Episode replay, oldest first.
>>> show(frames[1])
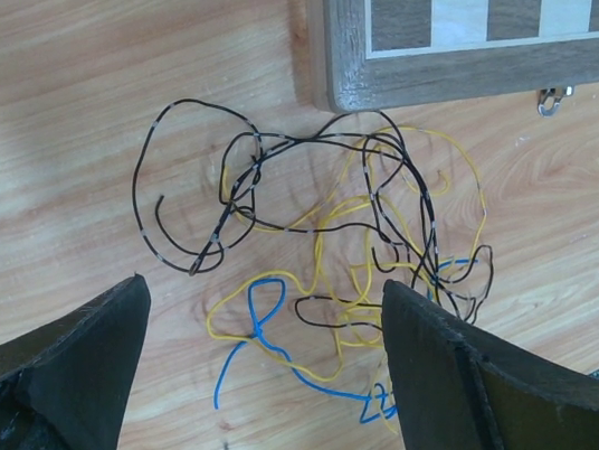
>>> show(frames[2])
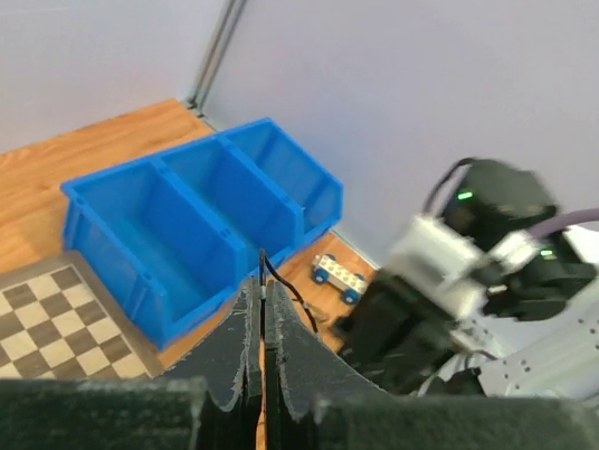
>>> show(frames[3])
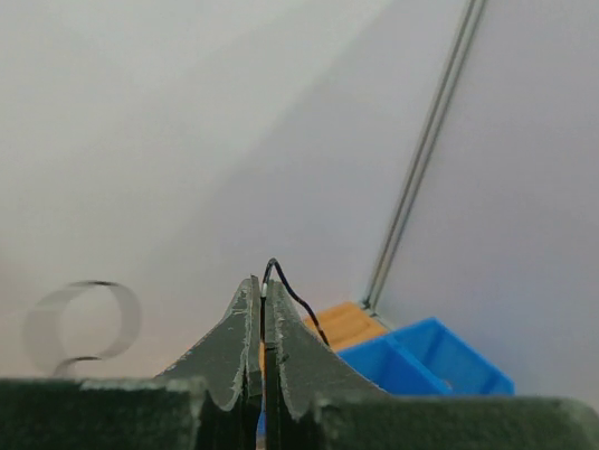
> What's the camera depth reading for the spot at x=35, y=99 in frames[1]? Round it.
Approximately 0.21 metres.
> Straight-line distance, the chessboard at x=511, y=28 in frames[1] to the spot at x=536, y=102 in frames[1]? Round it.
Approximately 0.06 metres.
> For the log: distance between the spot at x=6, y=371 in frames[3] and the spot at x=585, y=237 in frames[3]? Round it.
Approximately 0.99 metres.
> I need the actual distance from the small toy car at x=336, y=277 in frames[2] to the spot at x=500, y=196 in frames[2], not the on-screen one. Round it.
Approximately 0.55 metres.
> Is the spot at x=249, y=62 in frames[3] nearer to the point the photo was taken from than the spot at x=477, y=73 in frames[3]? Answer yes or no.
Yes.
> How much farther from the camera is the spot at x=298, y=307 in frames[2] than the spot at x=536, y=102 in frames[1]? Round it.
0.52 metres.
